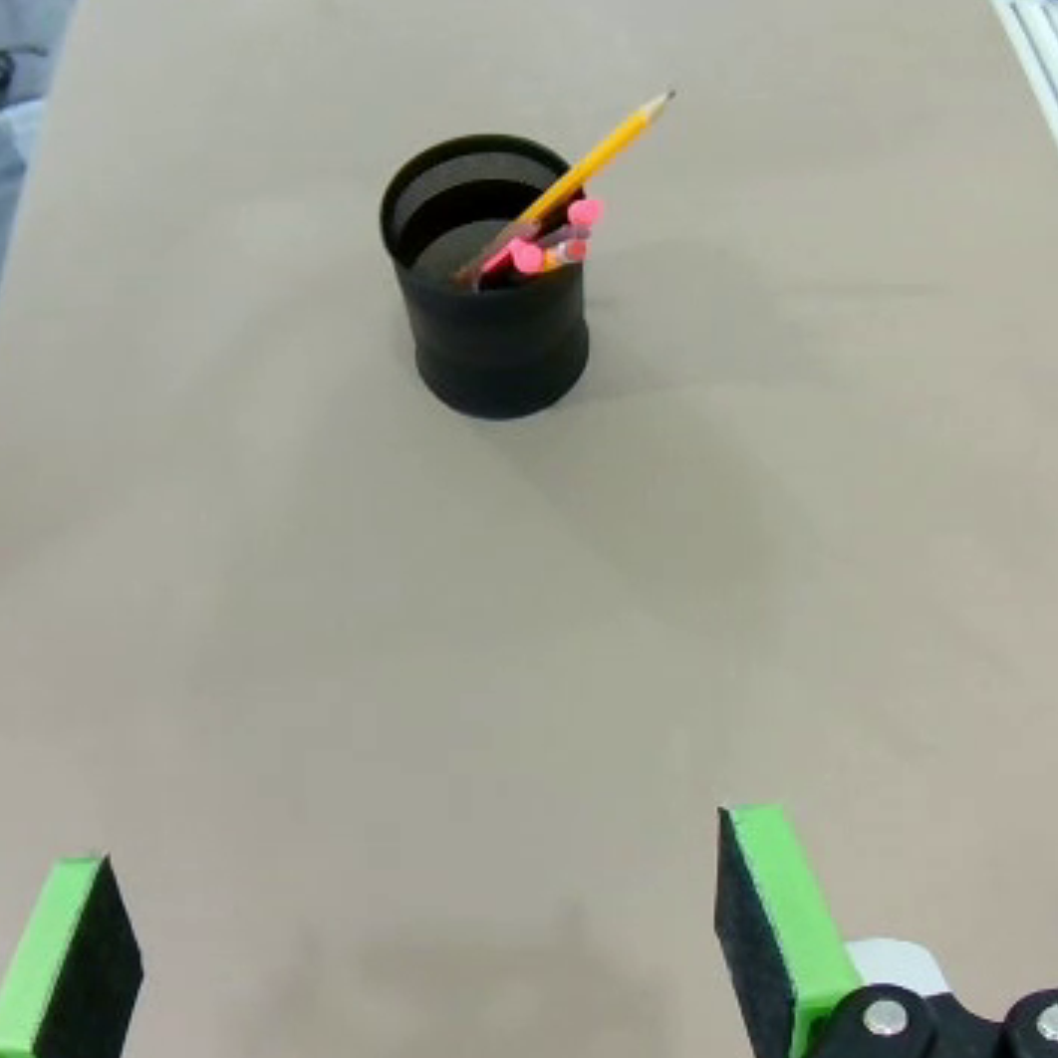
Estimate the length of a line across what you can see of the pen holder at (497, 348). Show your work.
Physical size: about 12.5 cm
Opposite edges: (465, 140), (506, 418)
Size in pixels = sqrt((506 - 465)^2 + (418 - 140)^2) = 281 px
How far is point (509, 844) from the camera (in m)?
0.425
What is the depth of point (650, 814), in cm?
41.9
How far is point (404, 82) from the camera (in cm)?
58.0
